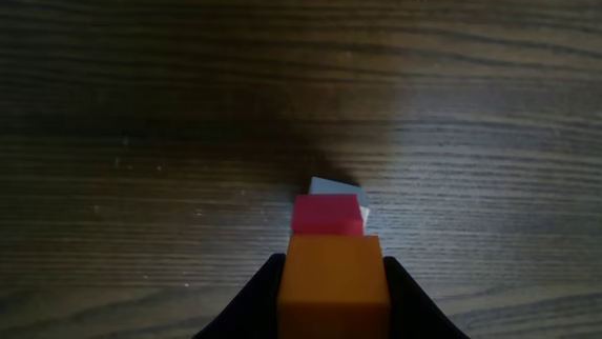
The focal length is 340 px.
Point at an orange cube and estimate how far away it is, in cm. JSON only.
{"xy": [332, 295], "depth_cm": 7.5}
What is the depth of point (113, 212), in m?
0.169
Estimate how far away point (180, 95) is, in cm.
15.8
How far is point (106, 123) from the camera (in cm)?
16.0
